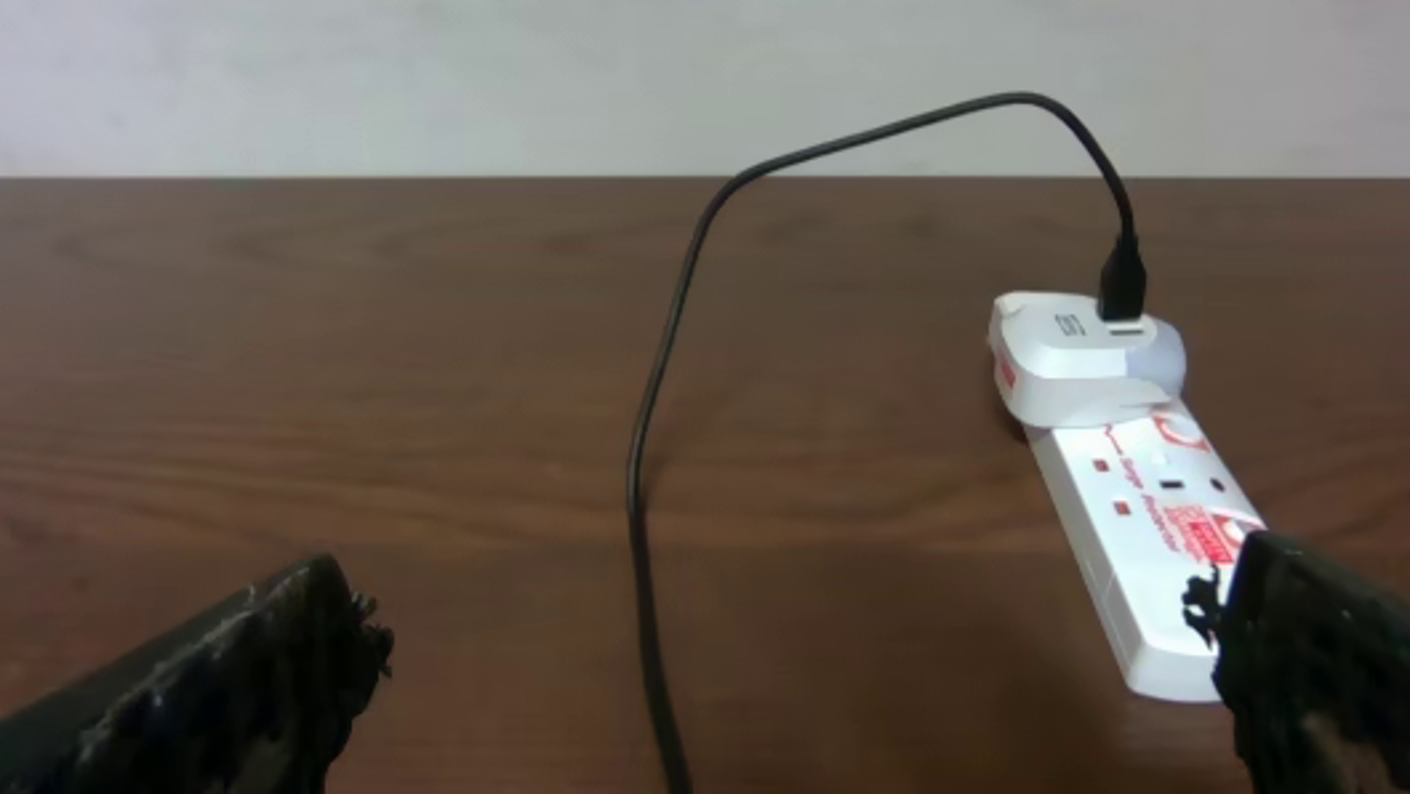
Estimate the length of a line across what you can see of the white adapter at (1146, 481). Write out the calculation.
True size ≈ 6.7 cm
Edges: (1061, 519), (1215, 451)
Size in the image = √((1215 − 1061)² + (519 − 451)²) = 168 px
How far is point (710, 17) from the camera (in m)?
0.567
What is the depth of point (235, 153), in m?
0.612
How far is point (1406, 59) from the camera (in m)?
0.583
